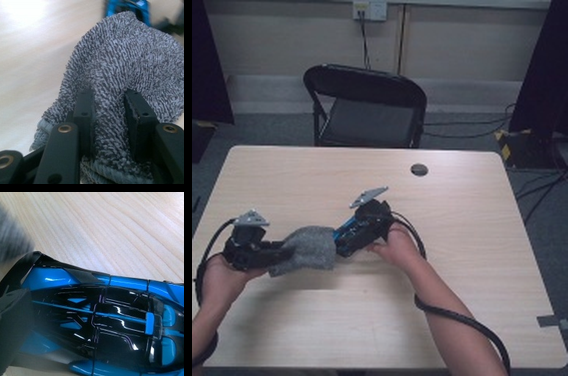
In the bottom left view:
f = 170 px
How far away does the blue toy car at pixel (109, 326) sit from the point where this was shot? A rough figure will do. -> Depth: 9 centimeters.
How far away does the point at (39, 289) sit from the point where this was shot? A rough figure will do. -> Depth: 11 centimeters.
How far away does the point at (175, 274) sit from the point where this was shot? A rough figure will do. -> Depth: 13 centimeters.
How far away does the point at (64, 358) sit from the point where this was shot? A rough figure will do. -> Depth: 9 centimeters.
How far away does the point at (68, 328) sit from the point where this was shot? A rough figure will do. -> Depth: 9 centimeters.
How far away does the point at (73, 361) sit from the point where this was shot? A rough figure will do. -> Depth: 9 centimeters.
